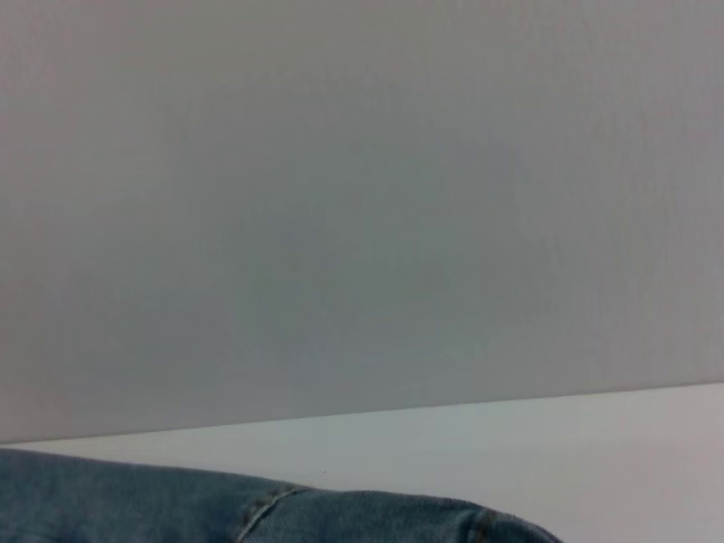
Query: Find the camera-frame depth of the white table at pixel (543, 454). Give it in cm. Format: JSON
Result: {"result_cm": 34.6}
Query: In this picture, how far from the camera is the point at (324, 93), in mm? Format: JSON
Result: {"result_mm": 322}
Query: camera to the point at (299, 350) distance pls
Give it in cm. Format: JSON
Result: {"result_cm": 42.1}
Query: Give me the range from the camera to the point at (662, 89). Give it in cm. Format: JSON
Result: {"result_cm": 28.2}
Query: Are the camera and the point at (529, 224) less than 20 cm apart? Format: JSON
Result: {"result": false}
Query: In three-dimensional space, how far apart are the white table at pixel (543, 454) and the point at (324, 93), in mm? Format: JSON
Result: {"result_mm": 208}
